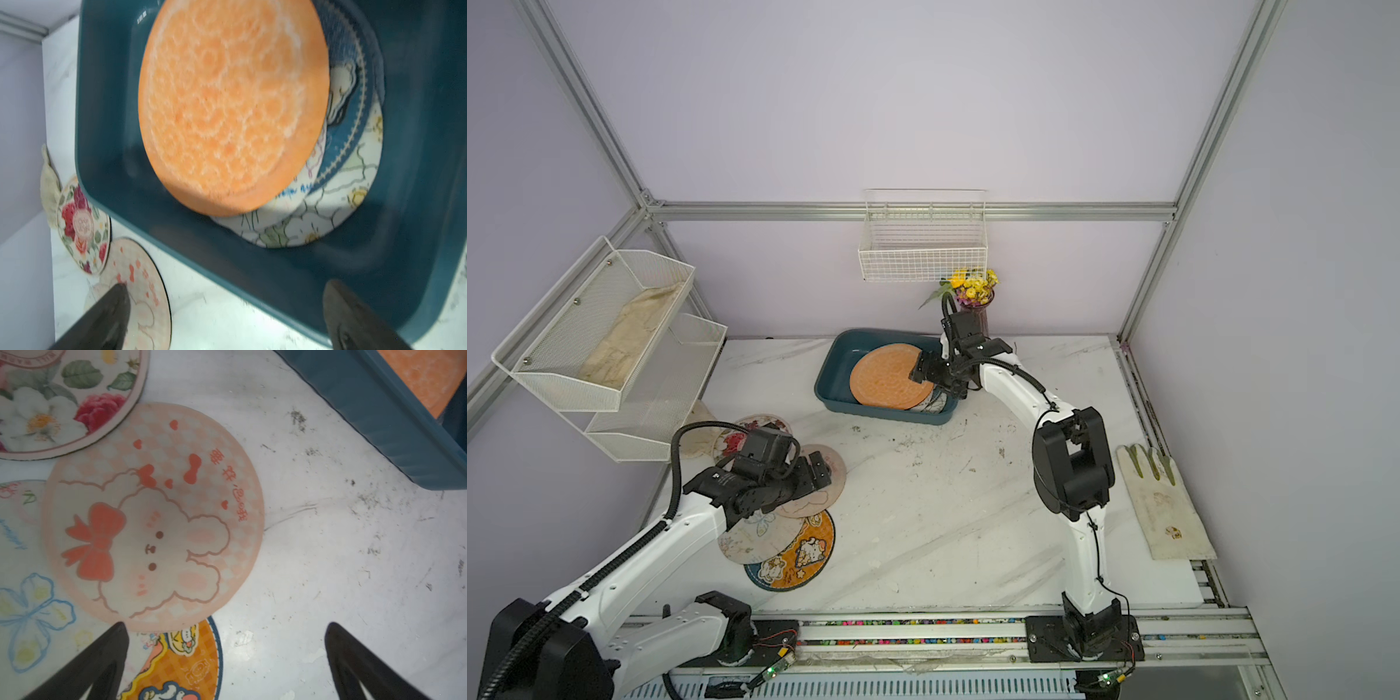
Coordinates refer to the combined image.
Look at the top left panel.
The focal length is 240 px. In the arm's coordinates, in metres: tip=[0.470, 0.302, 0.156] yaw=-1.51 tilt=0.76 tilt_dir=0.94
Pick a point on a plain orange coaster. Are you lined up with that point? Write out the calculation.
Plain orange coaster: pixel (231, 80)
Spot straight below the gripper: (315, 226)
Gap right in the picture ≈ -0.062 m
Gap up in the picture ≈ 0.113 m
Picture right, in the arm's axes = (cos(yaw), sin(yaw)) = (cos(-1.51), sin(-1.51)) = (0.061, -0.998)
Picture up, in the arm's axes = (-sin(yaw), cos(yaw)) = (0.998, 0.061)
Move = gap right × picture right + gap up × picture up = -0.062 × (0.061, -0.998) + 0.113 × (0.998, 0.061) = (0.109, 0.069) m
Target = tip + move = (0.470, 0.302) + (0.109, 0.069) = (0.579, 0.371) m
Distance to move = √(0.109² + 0.069²) = 0.129 m
Lined up (within 0.02 m)? 0.129 ≥ 0.02, so no
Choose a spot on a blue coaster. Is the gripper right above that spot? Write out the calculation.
Blue coaster: pixel (348, 99)
Spot straight below the gripper: (315, 226)
Gap right in the picture ≈ 0.024 m
Gap up in the picture ≈ 0.093 m
Picture right, in the arm's axes = (cos(yaw), sin(yaw)) = (cos(-1.51), sin(-1.51)) = (0.061, -0.998)
Picture up, in the arm's axes = (-sin(yaw), cos(yaw)) = (0.998, 0.061)
Move = gap right × picture right + gap up × picture up = 0.024 × (0.061, -0.998) + 0.093 × (0.998, 0.061) = (0.094, -0.018) m
Target = tip + move = (0.470, 0.302) + (0.094, -0.018) = (0.564, 0.284) m
Distance to move = √(0.094² + (-0.018)²) = 0.096 m
Lined up (within 0.02 m)? 0.096 ≥ 0.02, so no
